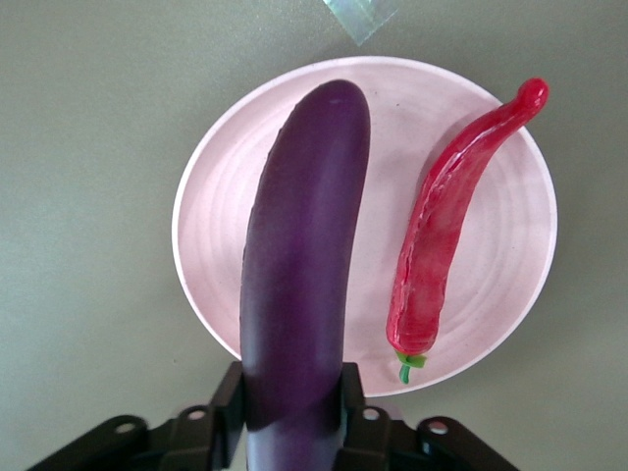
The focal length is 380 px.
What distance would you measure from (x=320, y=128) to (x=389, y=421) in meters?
0.095

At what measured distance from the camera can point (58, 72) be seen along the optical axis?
186 mm

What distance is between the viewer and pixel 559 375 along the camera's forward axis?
0.262 metres

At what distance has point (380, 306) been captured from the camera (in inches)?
9.19

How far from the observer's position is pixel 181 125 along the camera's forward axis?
19.6 cm

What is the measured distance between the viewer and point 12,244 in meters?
0.232

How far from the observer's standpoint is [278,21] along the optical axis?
17.3 centimetres

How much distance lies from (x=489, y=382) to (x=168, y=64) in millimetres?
281

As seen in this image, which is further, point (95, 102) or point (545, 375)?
point (545, 375)

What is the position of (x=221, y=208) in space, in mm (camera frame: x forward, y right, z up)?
(205, -52, 17)

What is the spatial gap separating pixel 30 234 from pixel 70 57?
0.110 meters

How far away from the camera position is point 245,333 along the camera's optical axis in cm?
13.5

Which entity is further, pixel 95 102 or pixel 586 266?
pixel 586 266

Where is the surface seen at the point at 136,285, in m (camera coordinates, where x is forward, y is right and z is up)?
(0.242, -0.115, -0.029)

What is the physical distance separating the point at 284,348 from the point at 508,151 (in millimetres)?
137

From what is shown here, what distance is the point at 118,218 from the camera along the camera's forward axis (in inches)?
8.71

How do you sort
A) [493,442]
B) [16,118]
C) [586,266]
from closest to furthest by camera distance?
[16,118], [586,266], [493,442]

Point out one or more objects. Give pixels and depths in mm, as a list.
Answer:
- pink plate (222, 226): 210 mm
- red chili pepper (441, 244): 194 mm
- long purple eggplant (304, 244): 124 mm
